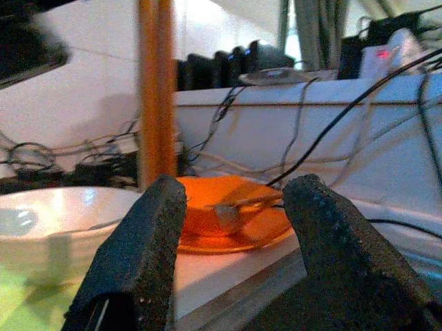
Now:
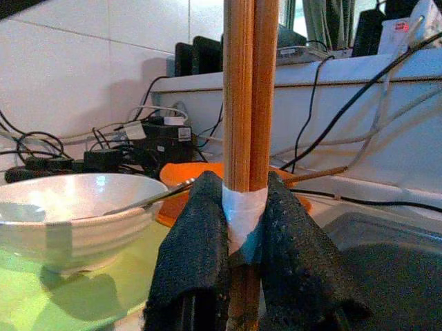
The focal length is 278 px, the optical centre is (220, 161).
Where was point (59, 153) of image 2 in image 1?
[50, 164]
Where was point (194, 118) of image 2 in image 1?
[186, 132]
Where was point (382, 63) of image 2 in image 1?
[363, 86]
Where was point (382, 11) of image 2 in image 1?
[365, 38]
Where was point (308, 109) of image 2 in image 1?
[295, 128]
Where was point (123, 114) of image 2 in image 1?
[117, 127]
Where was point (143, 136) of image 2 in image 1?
[136, 149]
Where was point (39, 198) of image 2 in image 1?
[27, 211]
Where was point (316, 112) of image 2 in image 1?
[302, 130]
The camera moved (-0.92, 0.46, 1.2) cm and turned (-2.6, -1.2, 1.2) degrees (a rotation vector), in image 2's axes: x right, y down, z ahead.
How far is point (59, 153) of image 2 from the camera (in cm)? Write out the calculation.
Match in image 1: (50, 164)
Lens distortion: small
With the camera's turn undone = (50, 164) rotated by (2.6, 1.2, -1.2) degrees = (58, 155)
Disparity in y = 155 - 153 = 2 px, too small to triangulate
Depth by eye: about 66.7 cm
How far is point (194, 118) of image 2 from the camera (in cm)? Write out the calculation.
Match in image 1: (186, 132)
Lens distortion: small
With the camera's turn undone = (186, 132) rotated by (2.6, 1.2, -1.2) degrees = (191, 120)
Disparity in x = 191 - 194 = -3 px, too small to triangulate
Depth by eye: about 73.0 cm
